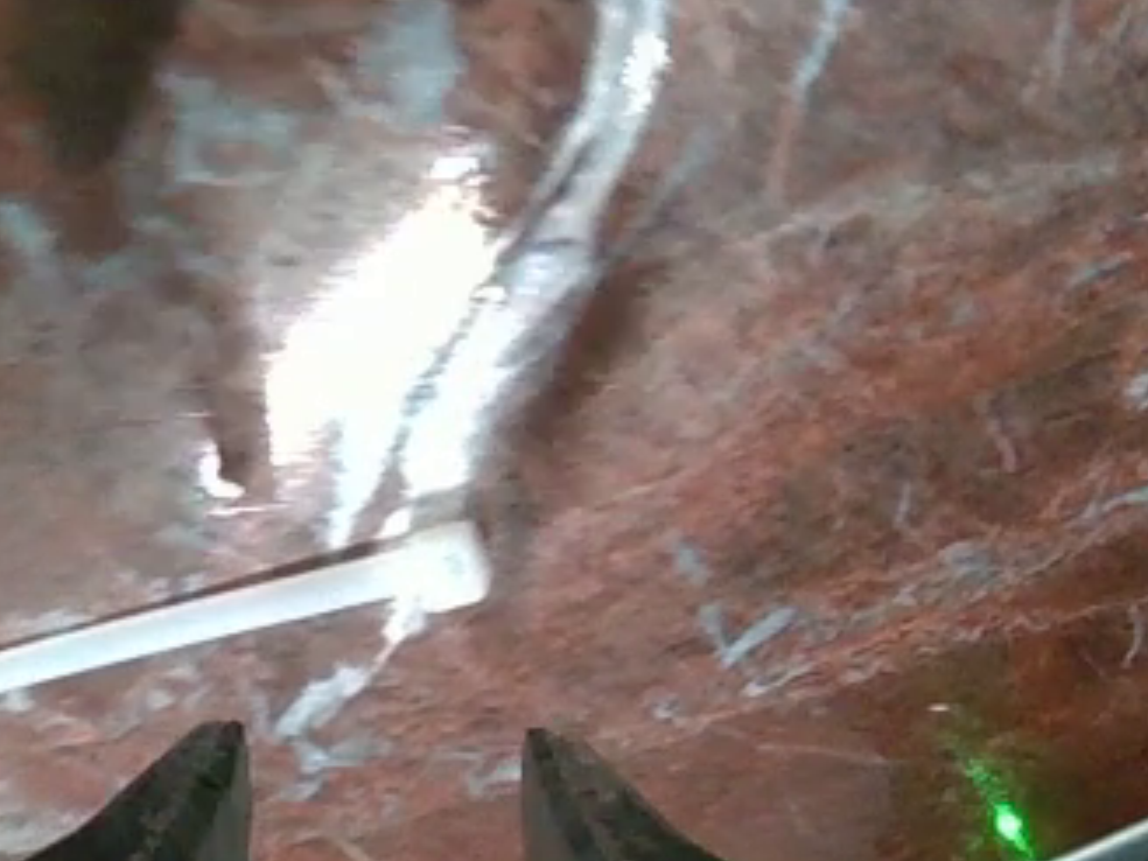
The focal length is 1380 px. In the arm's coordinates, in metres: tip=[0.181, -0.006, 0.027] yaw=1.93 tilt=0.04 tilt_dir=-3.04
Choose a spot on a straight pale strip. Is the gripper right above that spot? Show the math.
Straight pale strip: at (435, 568)
Where the gripper would land: (344, 600)
Gap right in the image ≈ 0.010 m
Gap up in the image ≈ 0.005 m
Image right, in the arm's axes = (cos(yaw), sin(yaw)) = (cos(1.93), sin(1.93)) = (-0.352, 0.936)
Image up, in the arm's axes = (-sin(yaw), cos(yaw)) = (-0.936, -0.352)
Move = gap right × image right + gap up × image up = 0.010 × (-0.352, 0.936) + 0.005 × (-0.936, -0.352) = (-0.008, 0.008) m
Goal = tip + move = (0.181, -0.006) + (-0.008, 0.008) = (0.173, 0.002) m
Distance to move = √((-0.008)² + 0.008²) = 0.011 m
Lined up (within 0.02 m)? 0.011 < 0.02, so yes
